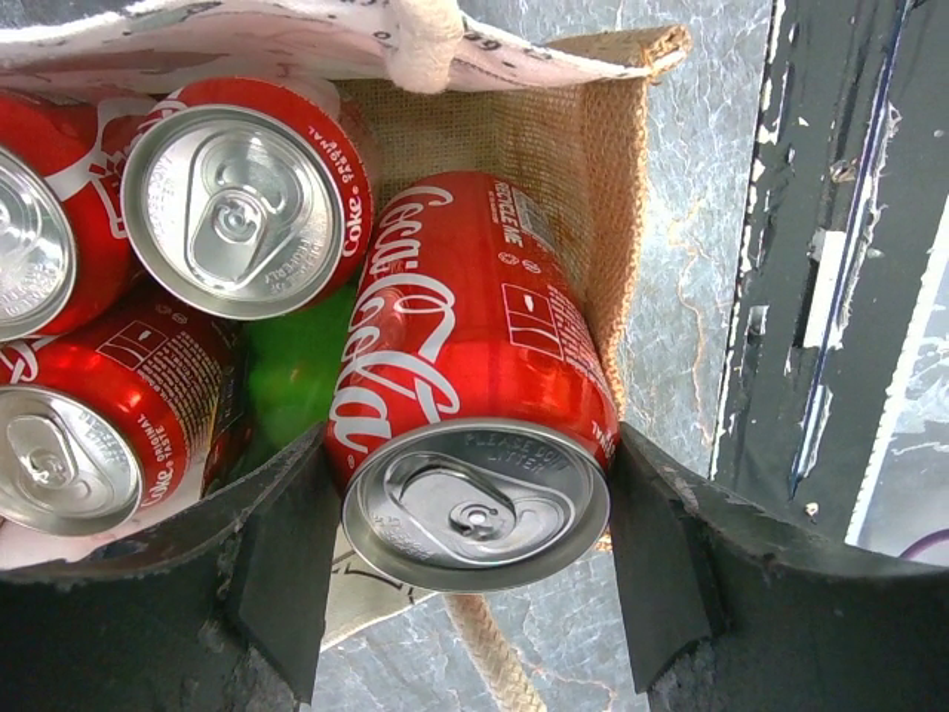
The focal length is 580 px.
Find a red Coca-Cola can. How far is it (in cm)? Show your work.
Pixel: (67, 260)
Endpoints: (77, 101), (77, 327)
Size in the image = 327 - 101 = 226 px
Real size ≈ 6.1 cm
Distance from the camera = focal length × real size / size in the image = 580 × 6.1 / 226 = 15.7 cm
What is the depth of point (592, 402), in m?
0.115
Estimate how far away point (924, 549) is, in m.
0.451
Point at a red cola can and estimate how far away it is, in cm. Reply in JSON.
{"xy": [472, 430], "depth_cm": 10.6}
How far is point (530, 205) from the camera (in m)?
0.171
